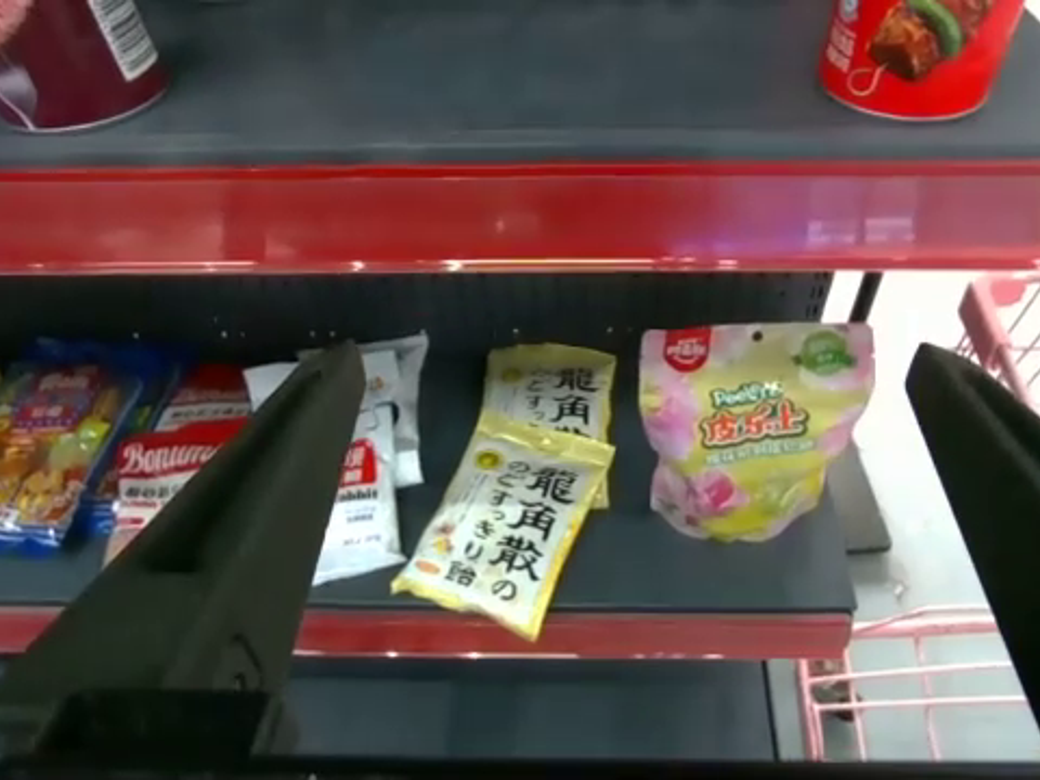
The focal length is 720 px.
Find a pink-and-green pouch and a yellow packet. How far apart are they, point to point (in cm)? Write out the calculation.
Pink-and-green pouch: pixel (757, 423), depth ≈ 53.6 cm
Yellow packet: pixel (505, 510), depth ≈ 61.6 cm
Difference in the image plane ≈ 21.1 cm
Depth difference = 61.6 - 53.6 = 8.0 cm
Total distance = sqrt(difference in the image plane^2 + depth difference^2) = sqrt(21.1^2 + 8.0^2) = 22.6 cm
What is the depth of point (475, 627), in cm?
58.3
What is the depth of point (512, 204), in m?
0.268
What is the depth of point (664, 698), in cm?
90.7
